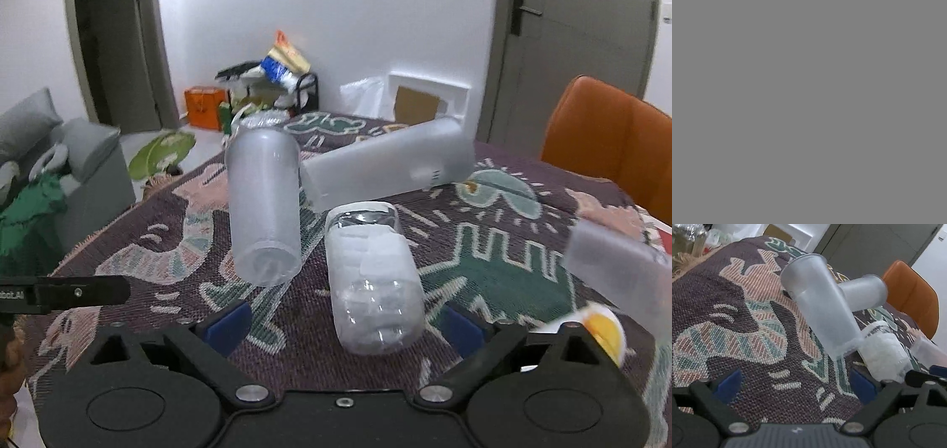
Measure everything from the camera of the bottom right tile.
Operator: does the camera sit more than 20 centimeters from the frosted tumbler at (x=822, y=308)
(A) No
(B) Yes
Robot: B
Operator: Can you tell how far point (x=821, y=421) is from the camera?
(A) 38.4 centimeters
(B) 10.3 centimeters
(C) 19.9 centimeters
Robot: C
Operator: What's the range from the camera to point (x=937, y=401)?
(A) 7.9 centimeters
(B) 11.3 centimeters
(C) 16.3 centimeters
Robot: A
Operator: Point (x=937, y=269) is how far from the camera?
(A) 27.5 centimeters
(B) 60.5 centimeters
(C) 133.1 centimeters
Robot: C
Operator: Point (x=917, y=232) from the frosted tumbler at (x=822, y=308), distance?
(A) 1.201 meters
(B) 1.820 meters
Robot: B
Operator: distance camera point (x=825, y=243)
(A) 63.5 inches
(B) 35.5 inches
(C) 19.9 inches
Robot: A
